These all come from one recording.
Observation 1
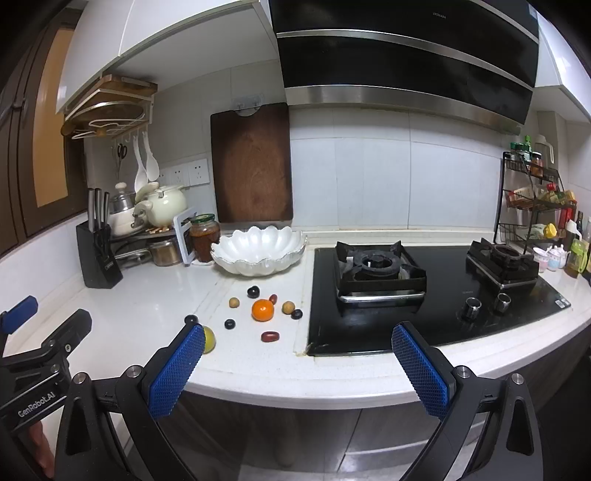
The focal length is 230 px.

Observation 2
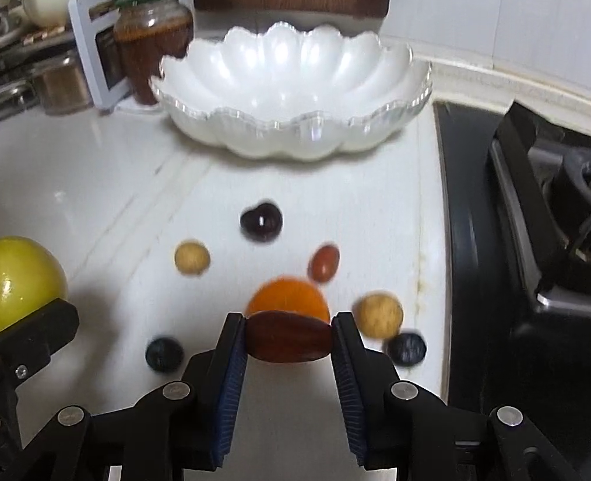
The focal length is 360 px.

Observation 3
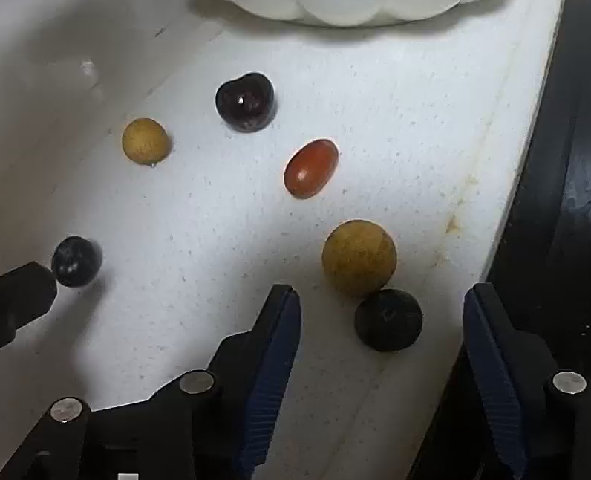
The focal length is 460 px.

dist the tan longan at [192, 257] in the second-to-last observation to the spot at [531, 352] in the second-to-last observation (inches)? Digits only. 8.7
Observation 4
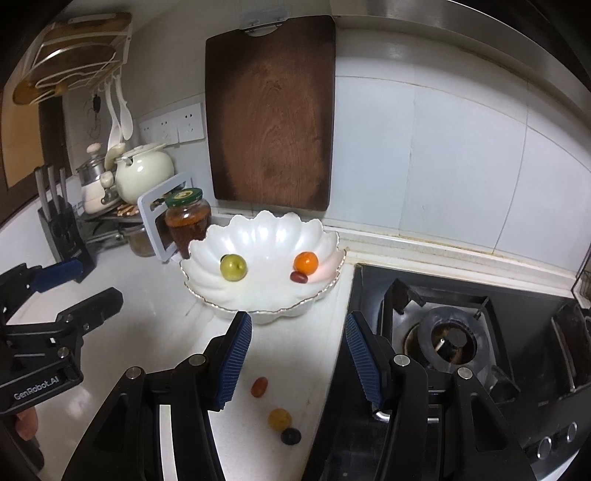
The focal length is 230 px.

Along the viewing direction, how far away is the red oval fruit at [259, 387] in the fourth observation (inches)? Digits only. 9.5
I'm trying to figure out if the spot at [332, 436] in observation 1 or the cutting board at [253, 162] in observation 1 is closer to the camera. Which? spot at [332, 436] in observation 1
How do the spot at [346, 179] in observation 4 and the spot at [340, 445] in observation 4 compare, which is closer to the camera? spot at [340, 445] in observation 4
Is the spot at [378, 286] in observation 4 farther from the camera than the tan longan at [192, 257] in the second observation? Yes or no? Yes.
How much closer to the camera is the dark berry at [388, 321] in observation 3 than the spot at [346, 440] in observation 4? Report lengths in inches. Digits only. 1.7
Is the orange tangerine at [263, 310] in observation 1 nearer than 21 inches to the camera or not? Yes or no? Yes.
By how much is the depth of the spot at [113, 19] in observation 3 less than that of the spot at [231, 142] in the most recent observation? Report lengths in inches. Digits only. 3.4
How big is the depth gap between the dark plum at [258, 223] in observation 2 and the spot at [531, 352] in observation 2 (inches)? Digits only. 2.4
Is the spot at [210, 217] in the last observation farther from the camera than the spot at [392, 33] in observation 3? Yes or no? Yes.
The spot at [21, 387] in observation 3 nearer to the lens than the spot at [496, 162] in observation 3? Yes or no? Yes.
